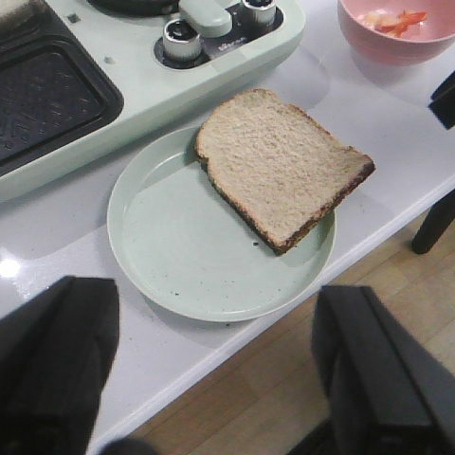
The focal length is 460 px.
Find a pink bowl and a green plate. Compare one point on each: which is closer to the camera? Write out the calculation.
Pink bowl: at (445, 18), depth ≈ 49.6 cm
Green plate: at (180, 242), depth ≈ 38.2 cm
Depths: 38.2 < 49.6
Answer: green plate
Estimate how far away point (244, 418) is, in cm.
103.1
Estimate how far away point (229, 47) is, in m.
0.425
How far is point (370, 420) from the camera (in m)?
0.073
